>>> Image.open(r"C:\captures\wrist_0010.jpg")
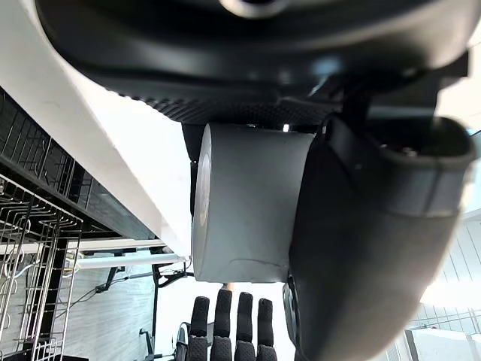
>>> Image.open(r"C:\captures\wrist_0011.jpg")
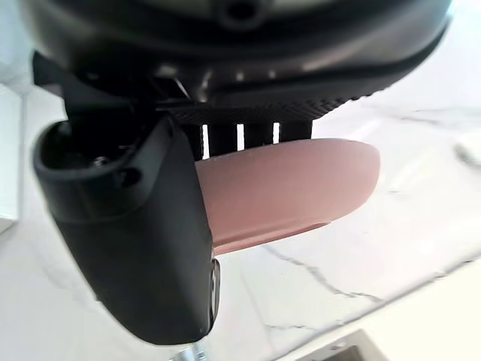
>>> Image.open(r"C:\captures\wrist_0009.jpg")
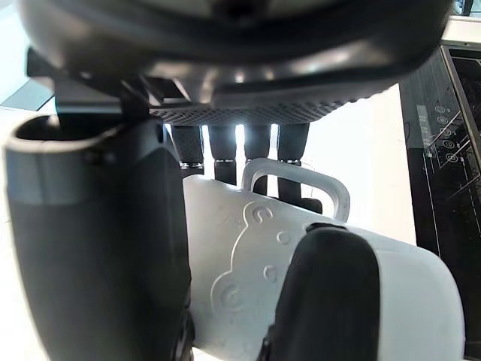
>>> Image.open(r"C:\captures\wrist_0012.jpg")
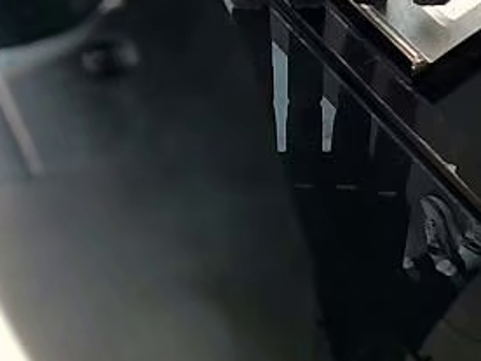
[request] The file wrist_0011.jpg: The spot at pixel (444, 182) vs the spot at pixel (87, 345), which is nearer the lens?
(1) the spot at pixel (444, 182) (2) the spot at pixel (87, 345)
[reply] 1
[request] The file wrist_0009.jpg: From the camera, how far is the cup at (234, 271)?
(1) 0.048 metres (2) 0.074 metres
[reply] 2
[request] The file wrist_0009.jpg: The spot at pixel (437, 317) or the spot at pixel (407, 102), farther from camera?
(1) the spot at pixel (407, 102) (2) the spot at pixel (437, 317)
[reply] 1
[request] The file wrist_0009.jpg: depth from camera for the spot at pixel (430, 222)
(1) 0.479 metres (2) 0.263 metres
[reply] 2
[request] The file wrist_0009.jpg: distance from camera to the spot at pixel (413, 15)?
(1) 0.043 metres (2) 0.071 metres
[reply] 1
